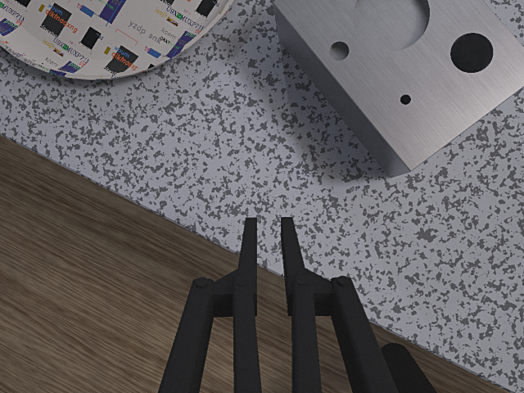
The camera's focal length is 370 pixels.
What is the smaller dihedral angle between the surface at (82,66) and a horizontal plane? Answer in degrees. 25
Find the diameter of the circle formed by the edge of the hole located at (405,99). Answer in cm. 0.6
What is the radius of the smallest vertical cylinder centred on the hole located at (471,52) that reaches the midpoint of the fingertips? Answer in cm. 14.6
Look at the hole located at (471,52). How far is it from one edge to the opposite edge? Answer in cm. 2.3
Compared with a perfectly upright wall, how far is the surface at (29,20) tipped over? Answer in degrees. 90
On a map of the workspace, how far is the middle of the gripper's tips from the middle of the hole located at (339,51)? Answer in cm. 10.7
